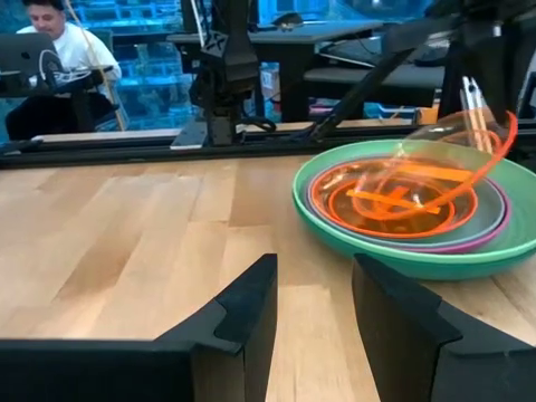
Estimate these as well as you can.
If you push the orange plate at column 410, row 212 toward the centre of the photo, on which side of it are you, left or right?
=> Right.
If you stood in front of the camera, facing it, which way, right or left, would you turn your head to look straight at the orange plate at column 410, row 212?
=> Left.
